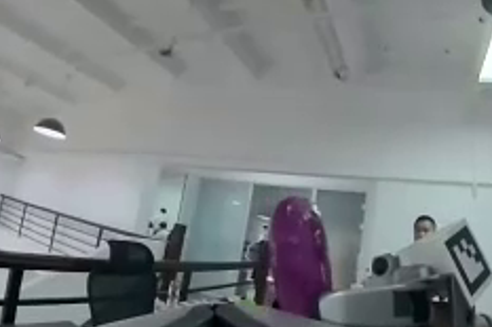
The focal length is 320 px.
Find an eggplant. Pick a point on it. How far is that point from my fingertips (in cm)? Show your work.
Where the fingertips would meet: pixel (237, 296), depth ≈ 11.0 cm
Eggplant: pixel (298, 256), depth ≈ 21.4 cm
Ahead = object depth - fingertip depth = 21.4 - 11.0 = 10.4 cm
Right of the fingertips ≈ 5.0 cm
Down from the fingertips ≈ 2.1 cm
Straight-line distance = √(ahead² + right² + down²) = √(10.4² + 5.0² + 2.1²) = 11.7 cm
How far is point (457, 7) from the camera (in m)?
2.404
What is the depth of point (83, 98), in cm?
664.3
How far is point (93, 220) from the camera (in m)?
5.880
